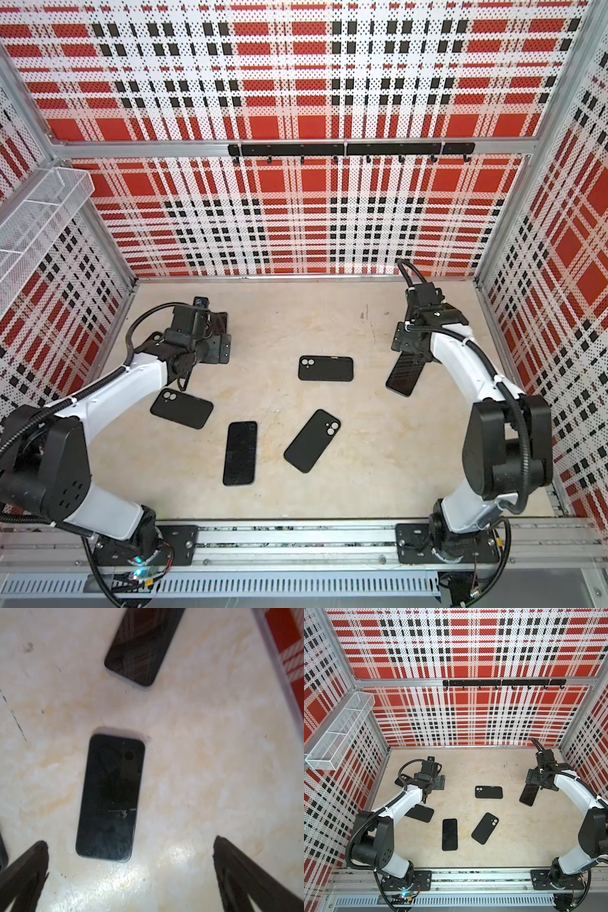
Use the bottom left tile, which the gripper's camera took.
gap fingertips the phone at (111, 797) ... 12.5 cm
